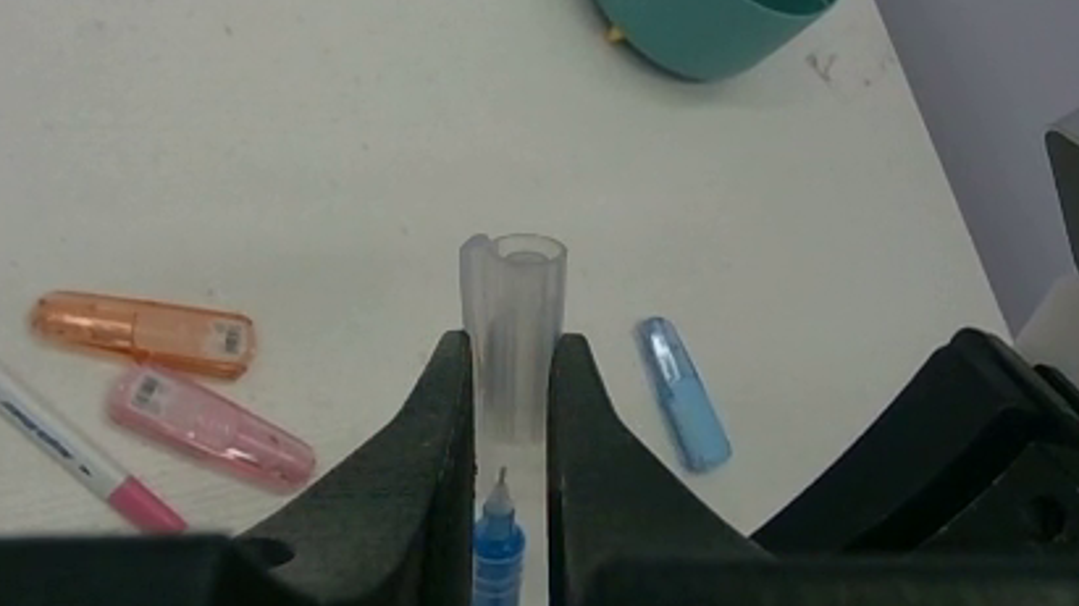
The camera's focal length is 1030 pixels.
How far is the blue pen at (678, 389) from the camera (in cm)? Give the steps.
Physical size ≈ 8.4 cm
Endpoints: (648, 322), (713, 468)
Size in pixels = √((713 − 648)² + (468 − 322)²) = 160 px
Distance from the camera = focal length × physical size / size in pixels = 1030 × 8.4 / 160 = 54.1 cm
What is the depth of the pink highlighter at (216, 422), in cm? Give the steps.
Physical size ≈ 2.5 cm
Endpoints: (199, 460), (226, 401)
Size in pixels = √((226 − 199)² + (460 − 401)²) = 65 px
Distance from the camera = focal length × physical size / size in pixels = 1030 × 2.5 / 65 = 39.6 cm
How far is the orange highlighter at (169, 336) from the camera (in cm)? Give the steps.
Physical size ≈ 8.5 cm
Endpoints: (32, 315), (253, 349)
Size in pixels = √((253 − 32)² + (349 − 315)²) = 224 px
Distance from the camera = focal length × physical size / size in pixels = 1030 × 8.5 / 224 = 39.1 cm
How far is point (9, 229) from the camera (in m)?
0.410
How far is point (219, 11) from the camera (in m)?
0.501
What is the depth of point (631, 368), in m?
0.547
